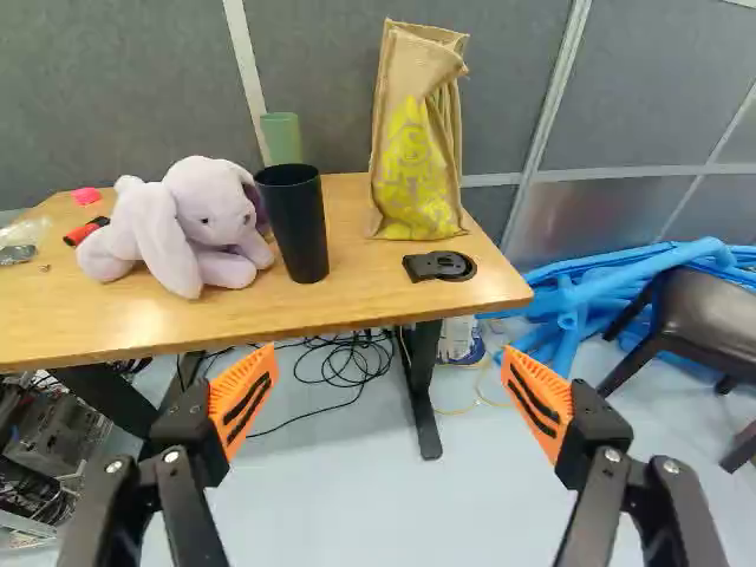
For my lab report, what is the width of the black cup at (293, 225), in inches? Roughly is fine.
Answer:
about 3 inches
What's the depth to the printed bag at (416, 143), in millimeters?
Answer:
about 426 millimeters
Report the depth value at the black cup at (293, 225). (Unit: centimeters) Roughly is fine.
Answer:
about 39 centimeters
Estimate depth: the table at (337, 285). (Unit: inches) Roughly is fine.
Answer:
about 18 inches
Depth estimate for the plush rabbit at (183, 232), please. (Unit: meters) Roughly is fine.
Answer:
about 0.38 meters
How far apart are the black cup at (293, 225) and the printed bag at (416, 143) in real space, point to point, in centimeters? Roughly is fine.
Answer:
about 22 centimeters
